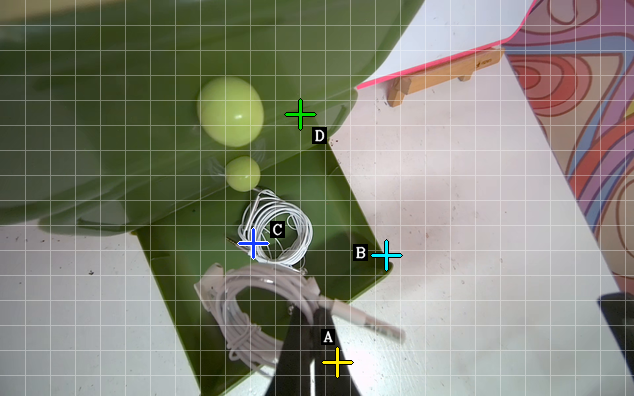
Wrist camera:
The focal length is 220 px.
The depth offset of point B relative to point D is 15.2 centimetres.
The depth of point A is 6.6 centimetres.
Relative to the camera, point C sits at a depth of 25.1 centimetres.
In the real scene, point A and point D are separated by 11.9 centimetres, point to point.
